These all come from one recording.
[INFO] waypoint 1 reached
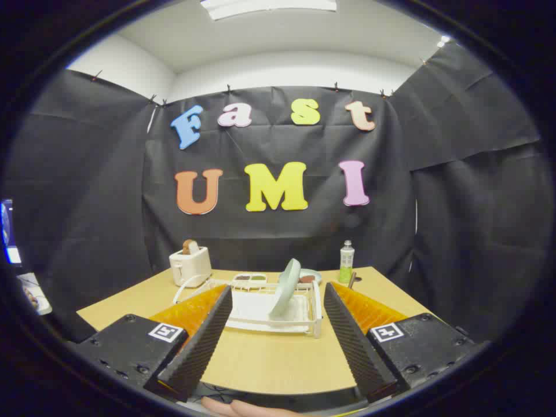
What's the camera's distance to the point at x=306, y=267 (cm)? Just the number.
102.5

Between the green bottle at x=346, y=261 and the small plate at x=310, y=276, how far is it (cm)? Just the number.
19.5

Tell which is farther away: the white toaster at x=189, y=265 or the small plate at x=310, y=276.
small plate

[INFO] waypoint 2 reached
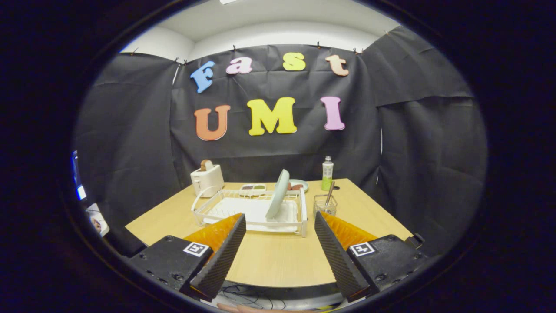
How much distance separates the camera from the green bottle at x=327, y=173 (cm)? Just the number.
73.7

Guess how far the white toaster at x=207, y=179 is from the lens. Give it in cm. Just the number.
67.6

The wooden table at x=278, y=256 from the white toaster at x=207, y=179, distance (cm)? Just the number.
57.9

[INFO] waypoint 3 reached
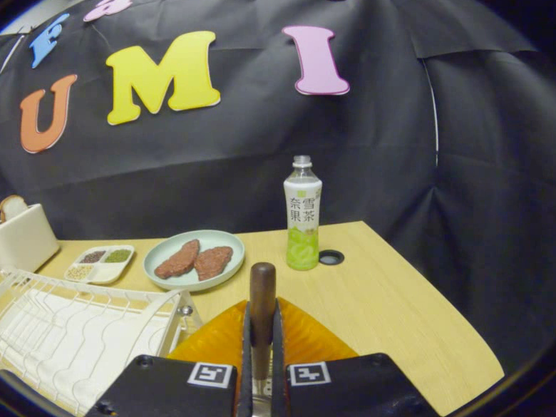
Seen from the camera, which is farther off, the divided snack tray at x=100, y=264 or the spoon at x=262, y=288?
divided snack tray

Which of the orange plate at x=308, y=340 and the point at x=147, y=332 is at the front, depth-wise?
orange plate at x=308, y=340

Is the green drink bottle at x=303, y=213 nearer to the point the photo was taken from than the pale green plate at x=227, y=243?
Yes.

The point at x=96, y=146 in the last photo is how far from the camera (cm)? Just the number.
51.3

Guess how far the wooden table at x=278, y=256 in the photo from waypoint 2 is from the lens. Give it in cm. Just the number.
29.0

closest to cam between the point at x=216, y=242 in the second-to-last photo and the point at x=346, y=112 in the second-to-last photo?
point at x=216, y=242 in the second-to-last photo

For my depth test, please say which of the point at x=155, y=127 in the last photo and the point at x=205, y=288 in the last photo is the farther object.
point at x=155, y=127 in the last photo

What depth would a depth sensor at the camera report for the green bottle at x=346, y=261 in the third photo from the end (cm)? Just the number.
73.6

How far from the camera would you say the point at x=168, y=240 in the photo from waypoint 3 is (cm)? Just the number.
47.4

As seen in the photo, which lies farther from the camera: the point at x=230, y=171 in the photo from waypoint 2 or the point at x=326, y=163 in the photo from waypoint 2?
point at x=230, y=171 in the photo from waypoint 2

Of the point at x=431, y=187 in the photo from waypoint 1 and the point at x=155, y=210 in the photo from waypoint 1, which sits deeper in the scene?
point at x=155, y=210 in the photo from waypoint 1

